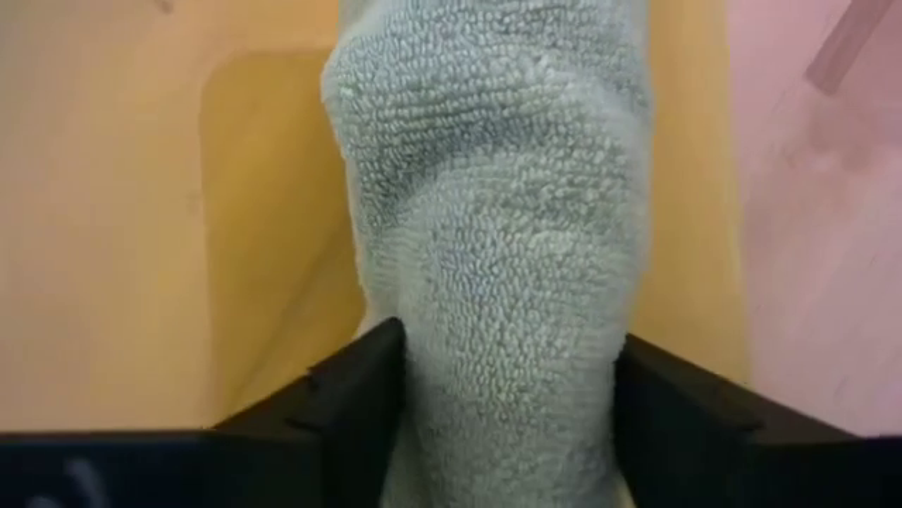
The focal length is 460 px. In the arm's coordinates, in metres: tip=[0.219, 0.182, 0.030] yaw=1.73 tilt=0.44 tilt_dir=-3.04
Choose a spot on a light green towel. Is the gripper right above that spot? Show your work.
Light green towel: pixel (495, 254)
Where the gripper would land: (497, 337)
Gap right in the picture ≈ -0.003 m
Gap up in the picture ≈ 0.017 m
Picture right, in the arm's axes = (cos(yaw), sin(yaw)) = (cos(1.73), sin(1.73)) = (-0.159, 0.987)
Picture up, in the arm's axes = (-sin(yaw), cos(yaw)) = (-0.987, -0.159)
Move = gap right × picture right + gap up × picture up = -0.003 × (-0.159, 0.987) + 0.017 × (-0.987, -0.159) = (-0.016, -0.006) m
Goal = tip + move = (0.219, 0.182) + (-0.016, -0.006) = (0.203, 0.176) m
Distance to move = √((-0.016)² + (-0.006)²) = 0.017 m
Lined up (within 0.02 m)? 0.017 < 0.02, so yes
